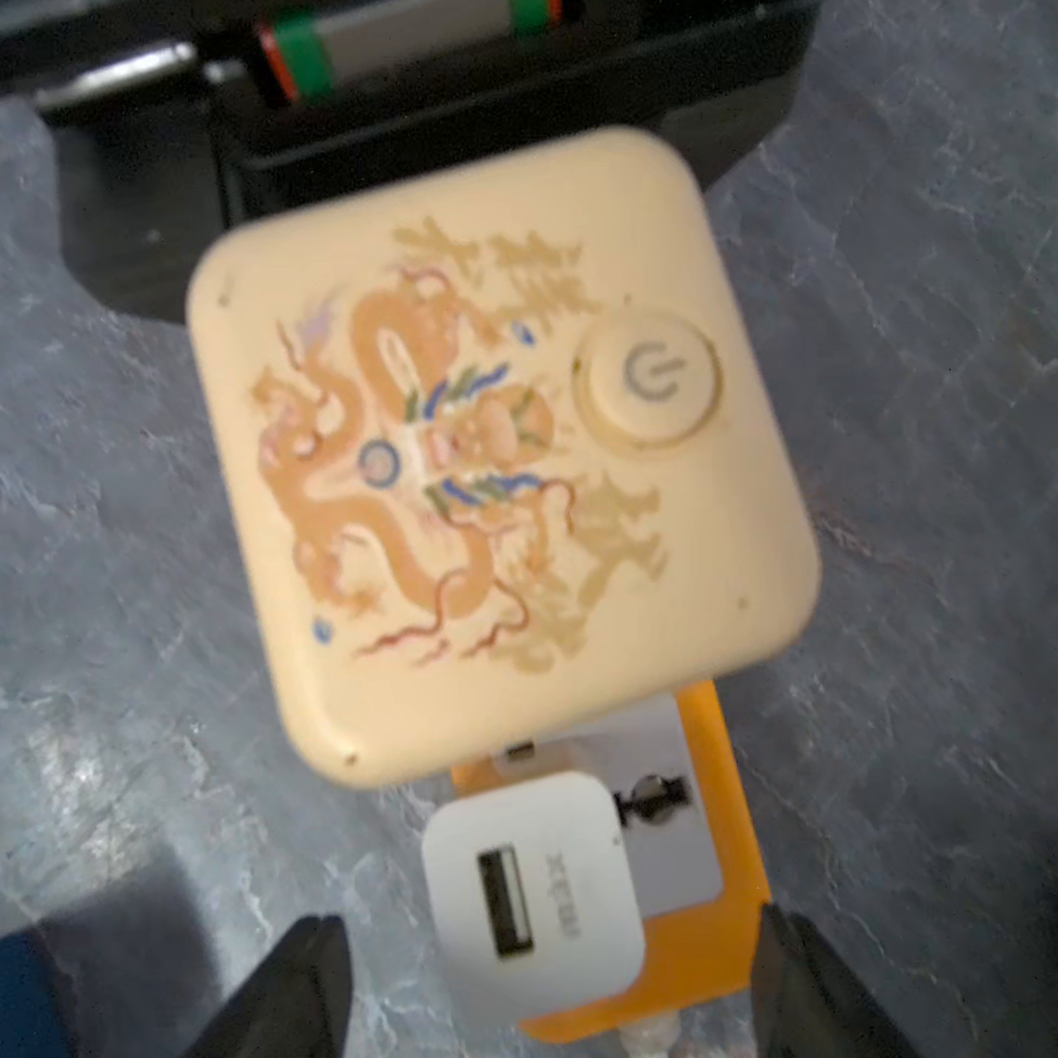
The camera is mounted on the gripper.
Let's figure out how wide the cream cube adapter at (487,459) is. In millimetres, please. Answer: Just about 51 mm.
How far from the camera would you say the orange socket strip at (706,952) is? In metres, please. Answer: I'd say 0.118 m.
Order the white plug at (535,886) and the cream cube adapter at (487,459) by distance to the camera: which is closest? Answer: The cream cube adapter is closer to the camera.
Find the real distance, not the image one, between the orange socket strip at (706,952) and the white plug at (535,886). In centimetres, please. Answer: About 4.5 cm.
